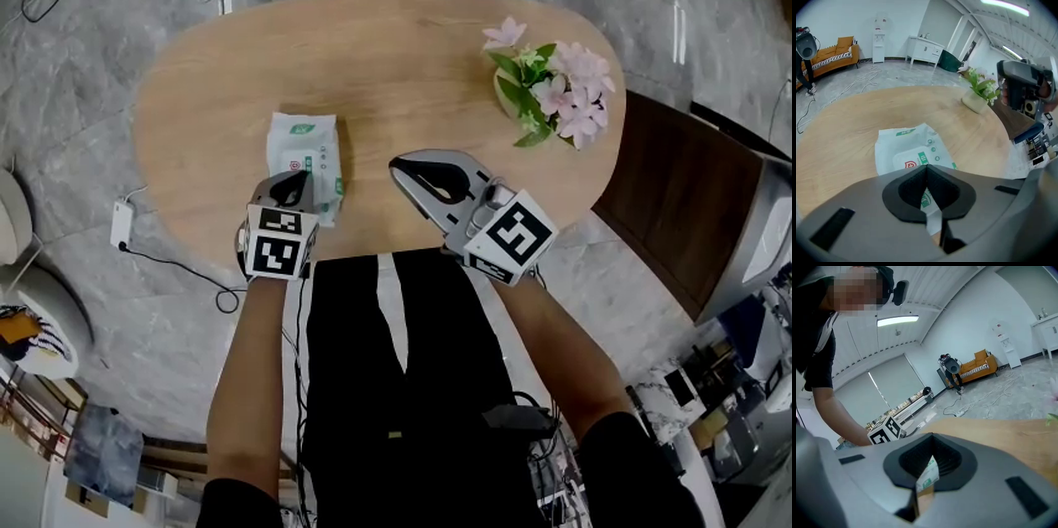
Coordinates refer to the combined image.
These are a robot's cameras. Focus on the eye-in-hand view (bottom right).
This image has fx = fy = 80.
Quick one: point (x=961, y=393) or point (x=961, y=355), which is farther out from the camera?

Point (x=961, y=355).

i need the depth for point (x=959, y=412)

1.26 meters.

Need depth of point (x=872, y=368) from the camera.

2.78 meters.

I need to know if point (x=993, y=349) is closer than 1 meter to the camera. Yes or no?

No.

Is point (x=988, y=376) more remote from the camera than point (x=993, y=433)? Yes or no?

Yes.

